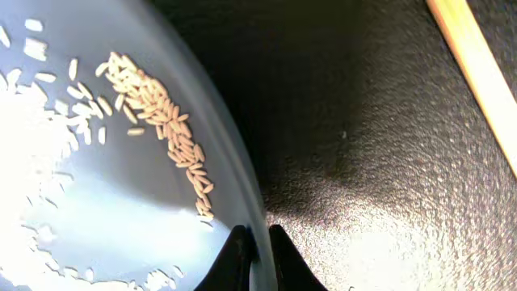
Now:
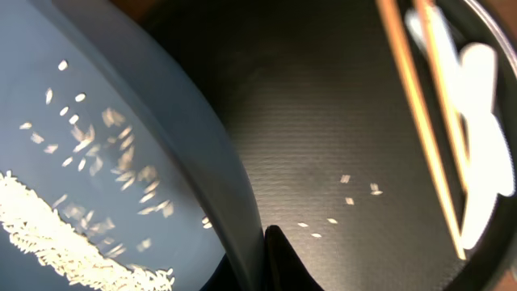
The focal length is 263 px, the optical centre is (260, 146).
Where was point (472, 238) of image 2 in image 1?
out of view
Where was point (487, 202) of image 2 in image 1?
out of view
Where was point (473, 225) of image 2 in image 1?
out of view
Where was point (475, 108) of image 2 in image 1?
out of view
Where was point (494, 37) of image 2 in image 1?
out of view
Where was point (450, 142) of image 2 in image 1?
out of view
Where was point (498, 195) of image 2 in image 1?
out of view
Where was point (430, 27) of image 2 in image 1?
out of view
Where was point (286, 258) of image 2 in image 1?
on the gripper
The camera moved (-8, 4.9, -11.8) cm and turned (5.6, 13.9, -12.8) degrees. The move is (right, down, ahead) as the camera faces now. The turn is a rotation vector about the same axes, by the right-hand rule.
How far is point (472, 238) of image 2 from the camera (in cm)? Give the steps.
Same point in image 1: out of view, so can't triangulate
Depth ≈ 22.8 cm
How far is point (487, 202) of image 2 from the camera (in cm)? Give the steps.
Same point in image 1: out of view, so can't triangulate
Depth ≈ 22.1 cm
